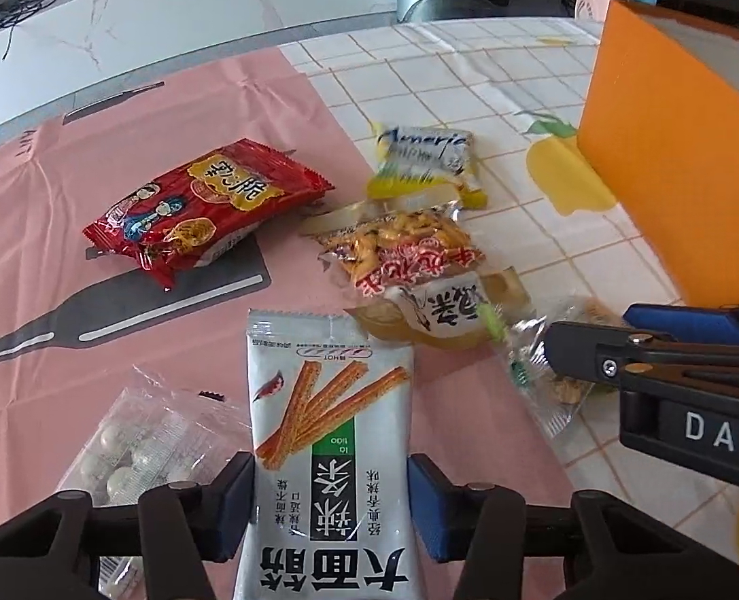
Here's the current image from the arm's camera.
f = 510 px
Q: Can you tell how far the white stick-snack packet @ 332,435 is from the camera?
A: 146 millimetres
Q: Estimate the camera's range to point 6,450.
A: 190 millimetres
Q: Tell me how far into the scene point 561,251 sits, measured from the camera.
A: 271 millimetres
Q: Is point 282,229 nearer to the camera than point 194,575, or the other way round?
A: Point 194,575
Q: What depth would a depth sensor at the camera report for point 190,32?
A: 1378 millimetres
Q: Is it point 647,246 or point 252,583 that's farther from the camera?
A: Point 647,246
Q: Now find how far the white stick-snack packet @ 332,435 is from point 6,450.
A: 172 millimetres
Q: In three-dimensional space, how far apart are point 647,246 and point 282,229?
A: 219 millimetres
